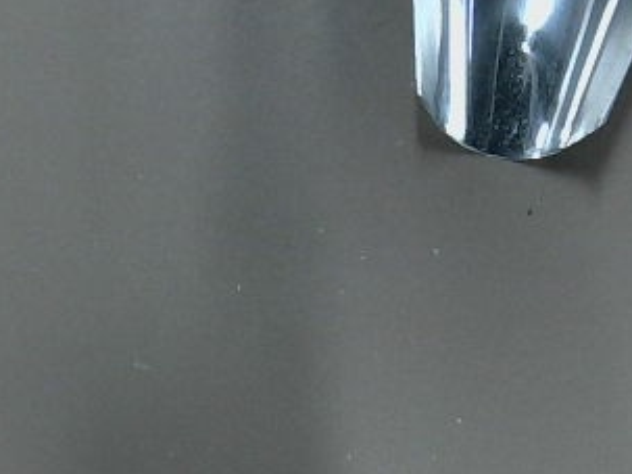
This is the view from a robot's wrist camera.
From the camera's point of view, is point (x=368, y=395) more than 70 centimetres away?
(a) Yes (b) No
(b)
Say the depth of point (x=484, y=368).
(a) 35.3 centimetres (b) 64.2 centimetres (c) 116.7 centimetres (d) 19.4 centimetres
(a)
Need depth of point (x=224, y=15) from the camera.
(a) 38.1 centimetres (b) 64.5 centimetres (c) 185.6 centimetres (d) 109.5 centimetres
(a)
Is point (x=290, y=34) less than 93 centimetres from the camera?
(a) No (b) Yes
(b)
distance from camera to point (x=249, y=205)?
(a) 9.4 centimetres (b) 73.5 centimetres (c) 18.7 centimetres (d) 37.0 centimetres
(d)
